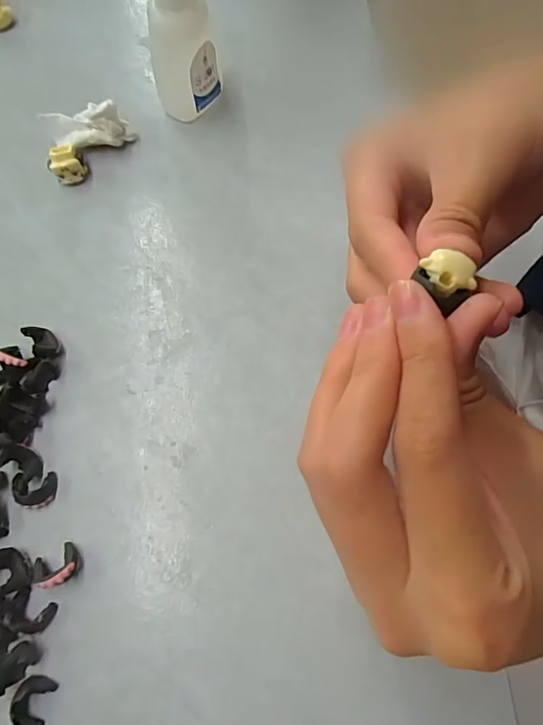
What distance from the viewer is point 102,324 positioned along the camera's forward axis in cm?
20.9

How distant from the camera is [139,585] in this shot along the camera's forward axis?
0.582 ft

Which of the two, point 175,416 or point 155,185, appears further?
point 155,185

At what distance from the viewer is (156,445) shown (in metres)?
0.194

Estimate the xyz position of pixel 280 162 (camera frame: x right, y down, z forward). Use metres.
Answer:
(0.004, -0.099, 0.234)

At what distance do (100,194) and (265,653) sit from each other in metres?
0.213

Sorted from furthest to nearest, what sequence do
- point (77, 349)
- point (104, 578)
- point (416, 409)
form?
point (77, 349)
point (104, 578)
point (416, 409)

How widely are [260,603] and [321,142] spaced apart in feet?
0.719

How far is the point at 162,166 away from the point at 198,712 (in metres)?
0.231

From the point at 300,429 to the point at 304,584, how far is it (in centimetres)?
5.9

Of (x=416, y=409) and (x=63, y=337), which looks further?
(x=63, y=337)

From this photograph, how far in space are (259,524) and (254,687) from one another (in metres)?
0.055

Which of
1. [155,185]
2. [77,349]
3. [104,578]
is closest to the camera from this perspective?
[104,578]

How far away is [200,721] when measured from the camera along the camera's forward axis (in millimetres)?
165

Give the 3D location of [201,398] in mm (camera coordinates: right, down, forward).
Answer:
(-30, 15, 200)

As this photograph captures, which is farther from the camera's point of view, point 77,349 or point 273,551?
point 77,349

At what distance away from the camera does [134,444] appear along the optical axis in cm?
19.3

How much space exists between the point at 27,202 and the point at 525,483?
0.240 metres

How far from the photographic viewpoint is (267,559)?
0.592 ft

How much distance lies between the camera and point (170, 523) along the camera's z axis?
0.184 m

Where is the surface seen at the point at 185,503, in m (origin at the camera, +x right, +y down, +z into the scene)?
(-0.034, 0.055, 0.186)

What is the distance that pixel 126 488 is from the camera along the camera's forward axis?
0.188 metres

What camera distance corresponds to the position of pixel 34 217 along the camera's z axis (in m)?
0.226
